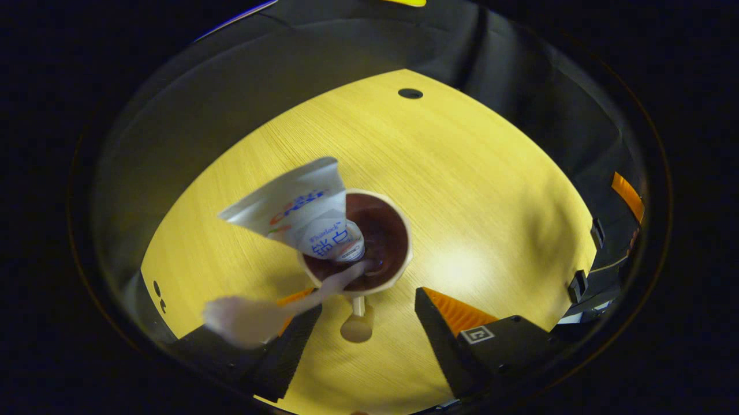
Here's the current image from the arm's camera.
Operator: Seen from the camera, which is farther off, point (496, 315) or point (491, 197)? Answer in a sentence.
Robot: My answer is point (491, 197).
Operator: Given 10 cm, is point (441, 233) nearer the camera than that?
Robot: No.
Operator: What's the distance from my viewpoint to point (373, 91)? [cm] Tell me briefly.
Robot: 33.5 cm from the camera.
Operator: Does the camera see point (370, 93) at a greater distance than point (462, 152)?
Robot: Yes.
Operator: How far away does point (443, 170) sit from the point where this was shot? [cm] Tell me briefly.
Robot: Close to 26.0 cm.
